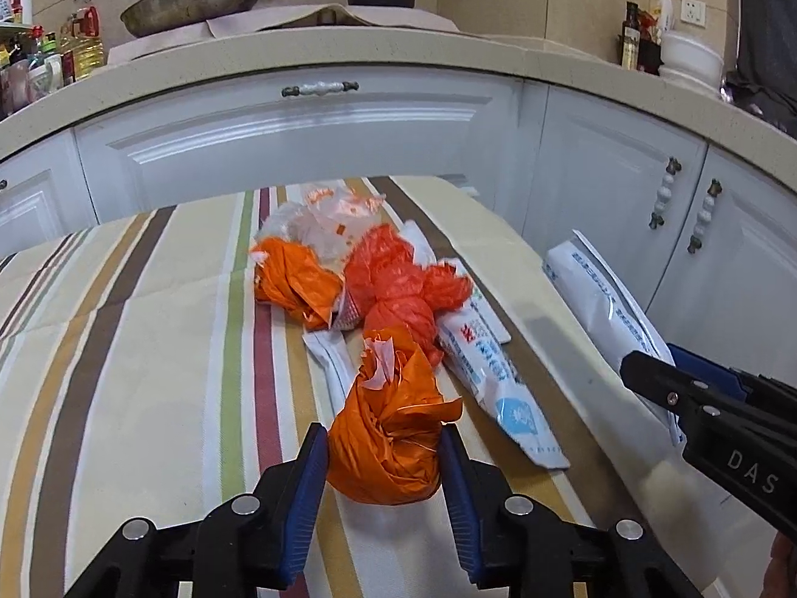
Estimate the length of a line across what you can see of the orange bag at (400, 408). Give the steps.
Actual span ≈ 5.5 cm
Edges: (369, 503), (420, 348)
Apparent span = √((420 − 369)² + (503 − 348)²) = 163 px
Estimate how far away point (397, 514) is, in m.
0.152
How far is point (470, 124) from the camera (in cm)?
62.1
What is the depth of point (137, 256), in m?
0.319
